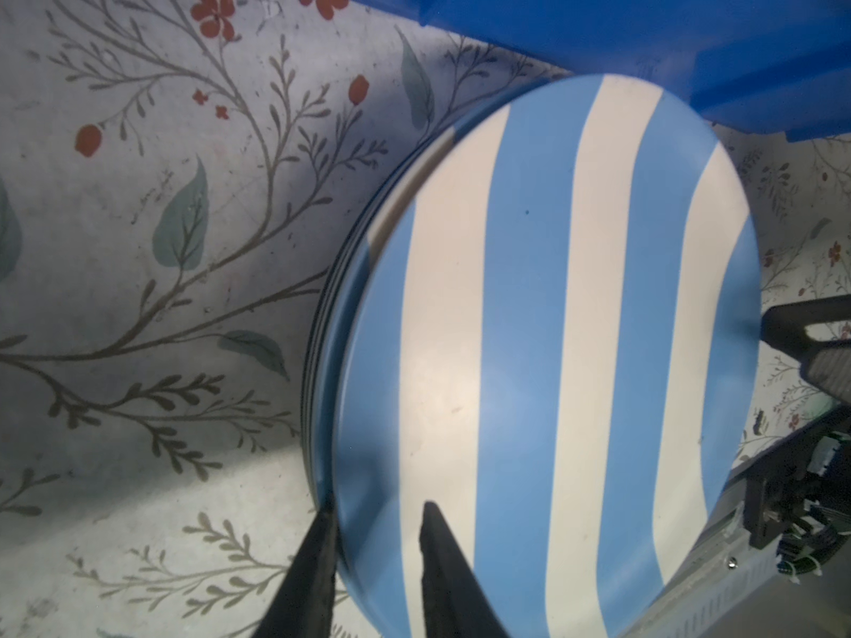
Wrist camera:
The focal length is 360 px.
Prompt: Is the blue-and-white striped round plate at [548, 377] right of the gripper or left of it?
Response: right

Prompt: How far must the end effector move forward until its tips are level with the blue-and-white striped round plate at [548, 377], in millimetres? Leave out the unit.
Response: 40

